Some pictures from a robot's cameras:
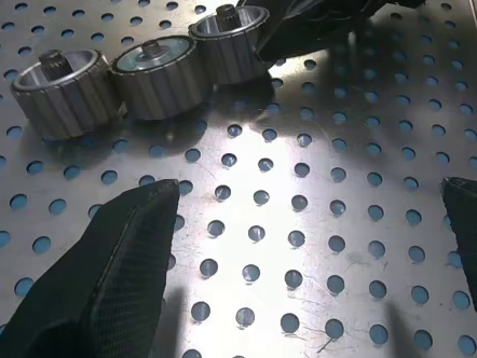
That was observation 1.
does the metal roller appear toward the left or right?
left

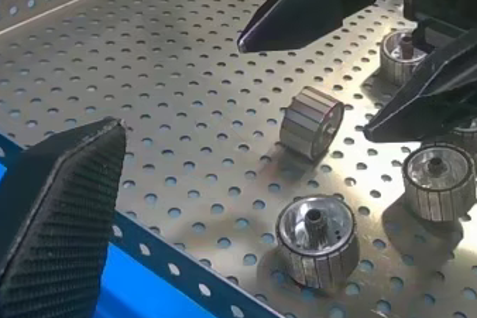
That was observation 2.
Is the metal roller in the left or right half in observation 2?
right

